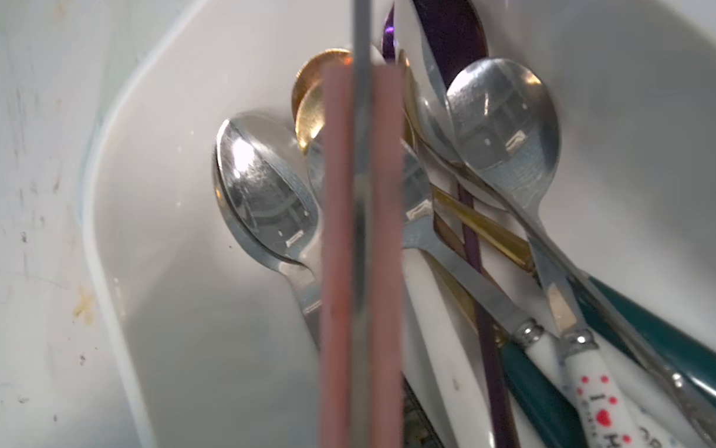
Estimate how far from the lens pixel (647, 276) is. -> about 121 mm
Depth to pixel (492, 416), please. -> about 118 mm
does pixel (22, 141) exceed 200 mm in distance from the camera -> yes
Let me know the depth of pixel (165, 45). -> about 143 mm
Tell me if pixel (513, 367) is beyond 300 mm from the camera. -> no
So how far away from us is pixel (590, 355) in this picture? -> about 106 mm
